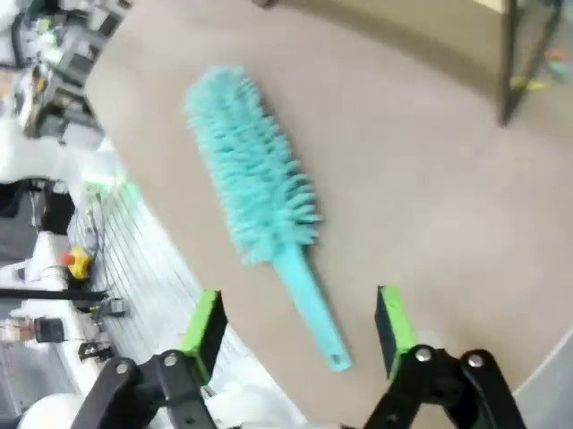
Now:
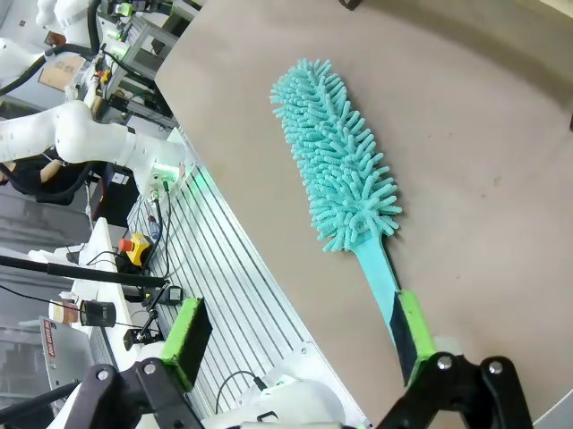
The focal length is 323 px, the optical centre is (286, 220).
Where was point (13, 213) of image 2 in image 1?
out of view
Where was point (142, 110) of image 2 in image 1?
[79, 117]
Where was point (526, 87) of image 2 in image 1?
[449, 81]
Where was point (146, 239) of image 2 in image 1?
[85, 252]
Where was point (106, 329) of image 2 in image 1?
[61, 344]
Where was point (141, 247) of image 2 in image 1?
[81, 260]
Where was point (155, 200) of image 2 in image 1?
[89, 212]
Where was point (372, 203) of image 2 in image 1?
[285, 213]
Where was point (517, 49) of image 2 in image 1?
[440, 41]
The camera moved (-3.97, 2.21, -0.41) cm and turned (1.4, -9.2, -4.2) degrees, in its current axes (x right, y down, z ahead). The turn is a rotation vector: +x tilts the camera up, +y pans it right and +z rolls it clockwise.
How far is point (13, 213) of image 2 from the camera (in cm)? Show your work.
In image 1: out of view, so can't triangulate
Depth by eye ≈ 309.2 cm
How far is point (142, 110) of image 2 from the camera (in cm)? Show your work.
In image 1: (79, 117)
Lens distortion: too large to triangulate
Depth by eye ≈ 214.9 cm
